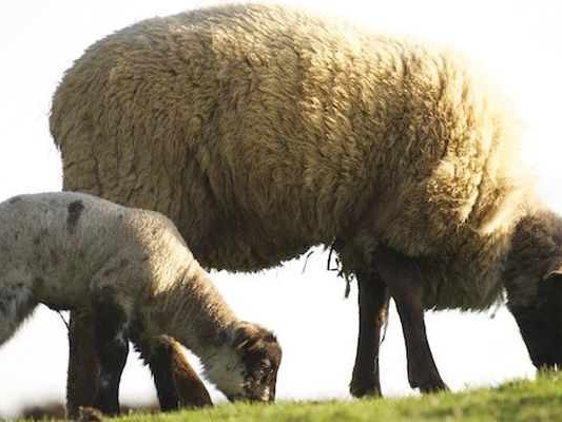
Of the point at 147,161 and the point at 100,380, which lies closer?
the point at 100,380

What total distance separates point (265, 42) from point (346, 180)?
5.18ft

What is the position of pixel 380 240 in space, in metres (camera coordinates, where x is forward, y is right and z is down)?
(13.55, 0.98, 0.29)

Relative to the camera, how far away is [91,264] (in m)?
11.4

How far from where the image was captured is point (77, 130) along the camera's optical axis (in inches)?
525

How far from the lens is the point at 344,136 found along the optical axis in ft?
43.5

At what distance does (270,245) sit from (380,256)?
3.62 feet

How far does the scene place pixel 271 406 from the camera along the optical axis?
34.8ft

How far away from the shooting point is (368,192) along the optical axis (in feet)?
44.1

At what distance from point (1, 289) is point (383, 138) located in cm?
414

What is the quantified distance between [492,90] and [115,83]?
3827mm

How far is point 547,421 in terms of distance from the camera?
8.73 meters

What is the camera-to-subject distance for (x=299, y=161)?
13203 mm

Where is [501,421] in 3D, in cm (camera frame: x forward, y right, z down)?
(892, 144, 137)

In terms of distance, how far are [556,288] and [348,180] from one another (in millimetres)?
2381

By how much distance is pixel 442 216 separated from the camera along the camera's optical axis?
1335cm

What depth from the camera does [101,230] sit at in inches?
451

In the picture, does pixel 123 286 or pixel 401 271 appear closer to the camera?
pixel 123 286

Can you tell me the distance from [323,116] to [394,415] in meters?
4.57

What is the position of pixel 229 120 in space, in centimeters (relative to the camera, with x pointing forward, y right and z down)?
(1316, -50, -87)
